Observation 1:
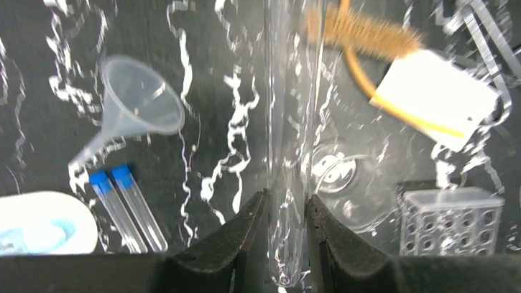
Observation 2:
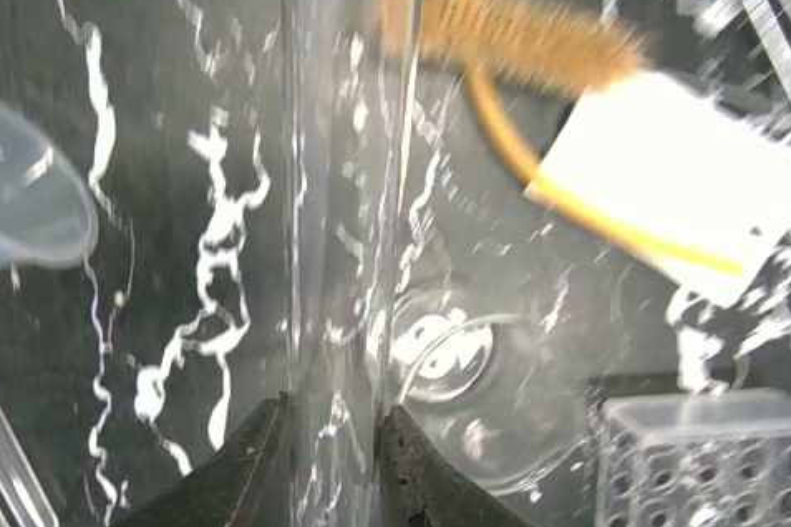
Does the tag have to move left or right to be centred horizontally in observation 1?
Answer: left
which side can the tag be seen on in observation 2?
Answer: right
